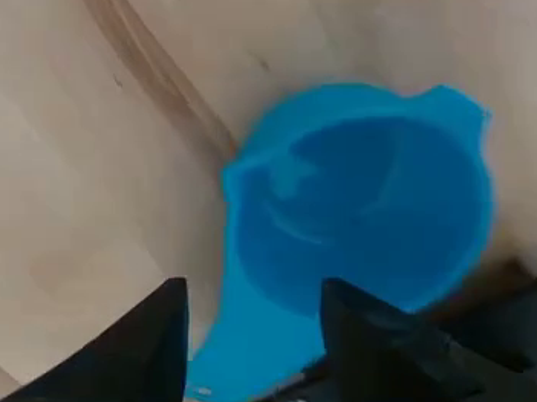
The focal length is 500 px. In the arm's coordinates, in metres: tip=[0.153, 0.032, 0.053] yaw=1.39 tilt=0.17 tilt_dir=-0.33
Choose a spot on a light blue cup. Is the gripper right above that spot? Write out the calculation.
Light blue cup: pixel (363, 201)
Where the gripper would land: (254, 206)
Gap right in the image ≈ 0.039 m
Gap up in the image ≈ -0.011 m
Image right, in the arm's axes = (cos(yaw), sin(yaw)) = (cos(1.39), sin(1.39)) = (0.180, 0.984)
Image up, in the arm's axes = (-sin(yaw), cos(yaw)) = (-0.984, 0.180)
Move = gap right * image right + gap up * image up = 0.039 * (0.180, 0.984) + (-0.011) * (-0.984, 0.180) = (0.018, 0.036) m
Goal = tip + move = (0.153, 0.032) + (0.018, 0.036) = (0.171, 0.068) m
Distance to move = sqrt(0.018^2 + 0.036^2) = 0.040 m
Lined up (within 0.02 m)? 0.040 >= 0.02, so no
